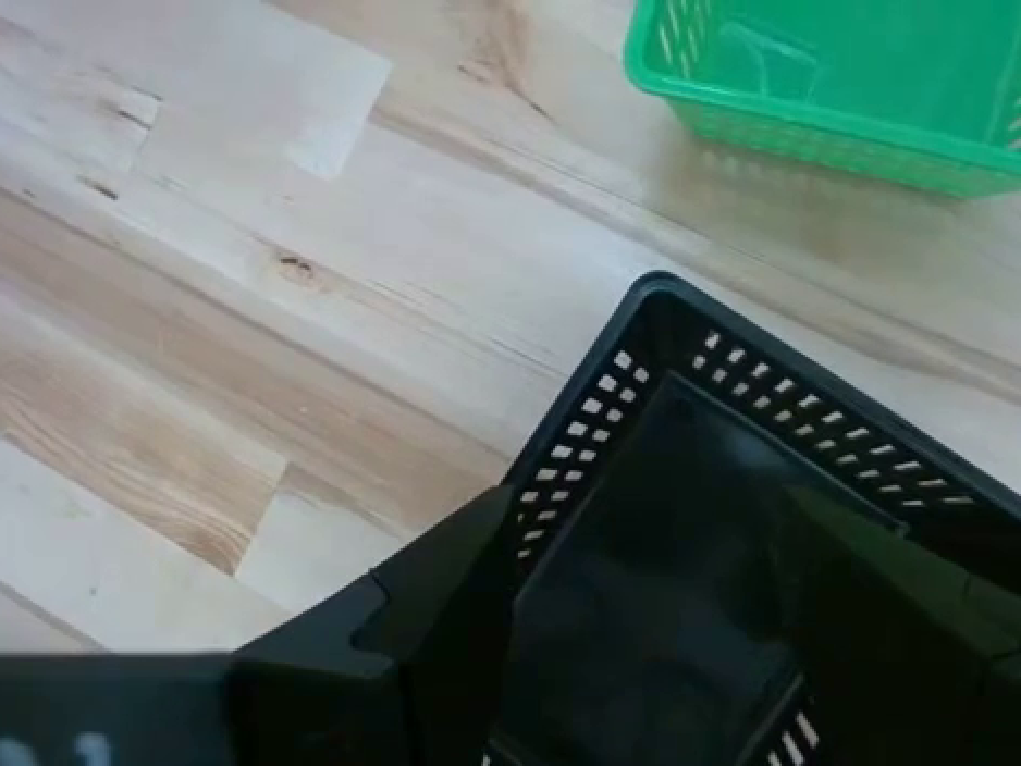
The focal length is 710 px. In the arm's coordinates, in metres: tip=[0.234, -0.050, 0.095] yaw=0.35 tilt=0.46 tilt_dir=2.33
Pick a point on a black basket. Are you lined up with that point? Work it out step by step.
Black basket: pixel (747, 512)
Going straight down, the gripper lands at: (683, 479)
Offset right in the picture ≈ 0.019 m
Offset up in the picture ≈ -0.010 m
Picture right, in the arm's axes = (cos(yaw), sin(yaw)) = (cos(0.35), sin(0.35)) = (0.939, 0.343)
Picture up, in the arm's axes = (-sin(yaw), cos(yaw)) = (-0.343, 0.939)
Move = offset right × picture right + offset up × picture up = 0.019 × (0.939, 0.343) + (-0.010) × (-0.343, 0.939) = (0.021, -0.003) m
New position = tip + move = (0.234, -0.050) + (0.021, -0.003) = (0.255, -0.053) m
Length of the move = √(0.021² + (-0.003)²) = 0.021 m
Lined up (within 0.02 m)? 0.021 ≥ 0.02, so no
